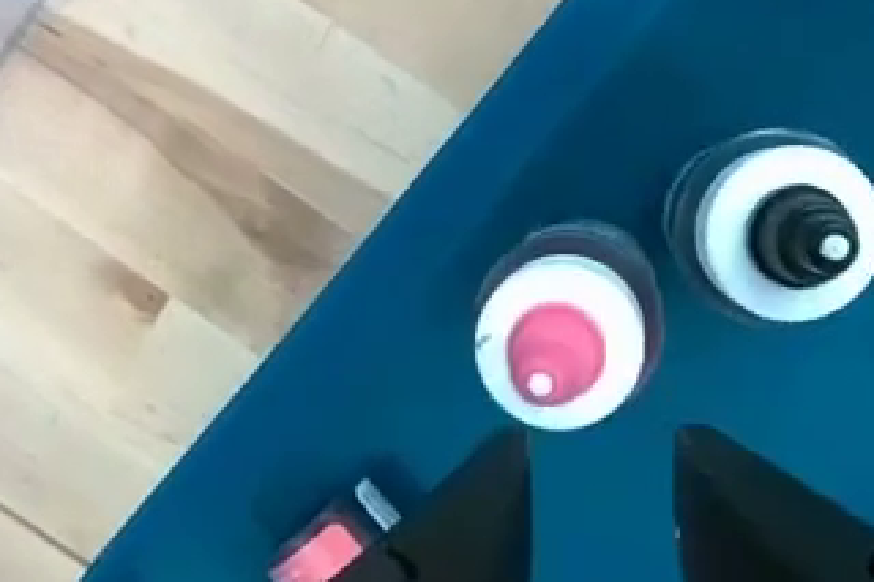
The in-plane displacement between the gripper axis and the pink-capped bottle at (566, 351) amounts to 6 mm to the left and 4 mm up.
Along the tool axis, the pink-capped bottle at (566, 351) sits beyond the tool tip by 30 mm.
